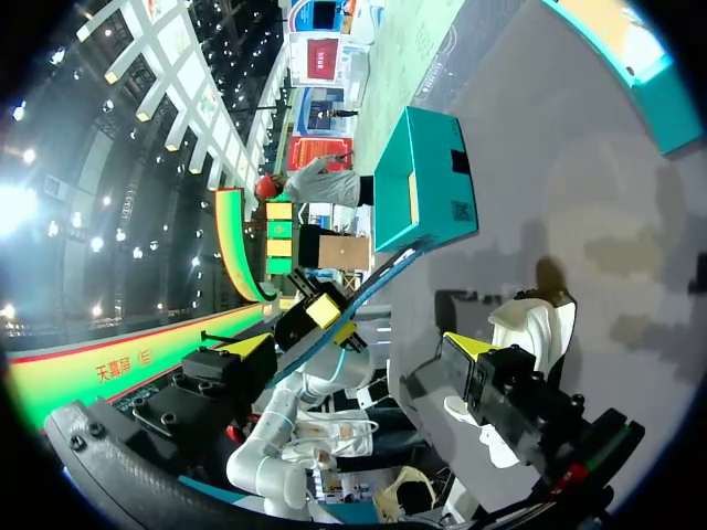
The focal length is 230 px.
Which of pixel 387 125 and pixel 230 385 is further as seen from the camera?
pixel 387 125

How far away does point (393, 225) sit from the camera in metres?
0.792

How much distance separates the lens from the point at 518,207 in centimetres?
32.0

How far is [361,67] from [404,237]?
257.90 inches

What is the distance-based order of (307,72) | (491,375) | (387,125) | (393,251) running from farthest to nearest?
(307,72) → (387,125) → (393,251) → (491,375)

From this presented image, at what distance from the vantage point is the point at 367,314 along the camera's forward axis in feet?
11.409

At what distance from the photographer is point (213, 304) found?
22.018 ft

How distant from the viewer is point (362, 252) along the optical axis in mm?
5323

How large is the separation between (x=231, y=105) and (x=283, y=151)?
2.743 metres

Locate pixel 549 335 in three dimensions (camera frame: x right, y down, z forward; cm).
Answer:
(22.2, 9.4, 19.2)

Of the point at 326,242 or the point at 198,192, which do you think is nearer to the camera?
the point at 326,242

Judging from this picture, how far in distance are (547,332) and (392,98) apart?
4103 mm

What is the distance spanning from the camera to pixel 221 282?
23.252 ft

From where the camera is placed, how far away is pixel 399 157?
0.690 m

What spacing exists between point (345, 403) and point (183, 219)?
637.7 centimetres

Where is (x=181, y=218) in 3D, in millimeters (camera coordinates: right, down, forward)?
(-5001, -1019, 5195)

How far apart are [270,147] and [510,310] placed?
9350 millimetres

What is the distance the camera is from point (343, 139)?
7187 mm

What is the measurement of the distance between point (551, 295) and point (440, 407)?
45.2cm

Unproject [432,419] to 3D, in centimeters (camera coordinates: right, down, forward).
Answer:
(21.7, 48.6, 53.8)

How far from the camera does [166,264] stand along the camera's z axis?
4.696 meters

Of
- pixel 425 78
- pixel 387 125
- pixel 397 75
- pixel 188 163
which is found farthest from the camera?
pixel 188 163
